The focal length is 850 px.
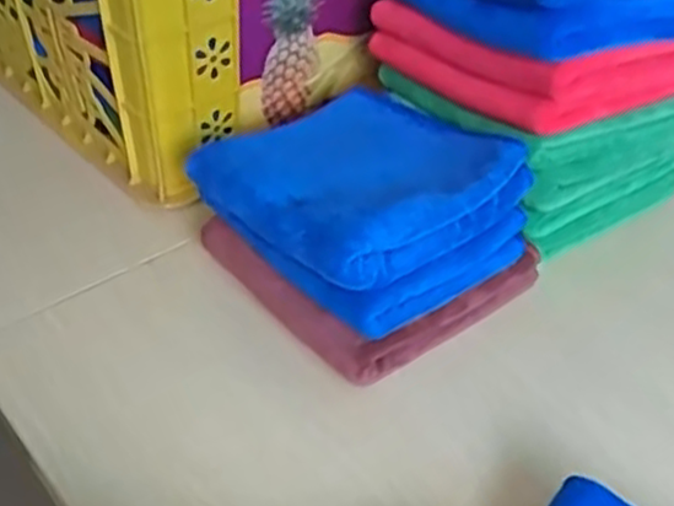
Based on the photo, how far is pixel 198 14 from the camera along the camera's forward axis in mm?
592

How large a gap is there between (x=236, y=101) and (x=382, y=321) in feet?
0.803

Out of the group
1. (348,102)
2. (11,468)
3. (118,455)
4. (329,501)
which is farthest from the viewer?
(11,468)

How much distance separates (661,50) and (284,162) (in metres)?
0.262

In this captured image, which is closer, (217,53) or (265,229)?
(265,229)

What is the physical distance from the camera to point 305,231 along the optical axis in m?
0.498

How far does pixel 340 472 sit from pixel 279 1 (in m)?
0.345

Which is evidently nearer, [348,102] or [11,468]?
[348,102]

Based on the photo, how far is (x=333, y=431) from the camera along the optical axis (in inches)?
19.75

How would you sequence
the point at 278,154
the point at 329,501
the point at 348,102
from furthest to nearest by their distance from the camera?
1. the point at 348,102
2. the point at 278,154
3. the point at 329,501

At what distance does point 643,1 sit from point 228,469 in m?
0.385

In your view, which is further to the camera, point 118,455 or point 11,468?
point 11,468

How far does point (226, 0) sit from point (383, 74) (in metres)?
0.137

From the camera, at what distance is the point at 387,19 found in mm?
647

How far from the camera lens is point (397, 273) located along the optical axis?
0.507m

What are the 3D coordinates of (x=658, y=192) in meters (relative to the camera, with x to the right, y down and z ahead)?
(0.251, -0.047, 0.675)

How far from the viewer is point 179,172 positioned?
0.659 meters

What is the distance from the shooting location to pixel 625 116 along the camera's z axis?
0.590 metres

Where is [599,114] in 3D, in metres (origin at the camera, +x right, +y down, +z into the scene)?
(0.174, -0.092, 0.574)

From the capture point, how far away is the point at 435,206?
1.690ft

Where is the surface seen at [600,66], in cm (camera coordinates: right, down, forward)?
(16.5, -11.6, 54.2)

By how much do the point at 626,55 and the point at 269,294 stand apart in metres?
0.275

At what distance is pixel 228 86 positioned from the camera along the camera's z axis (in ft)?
2.121
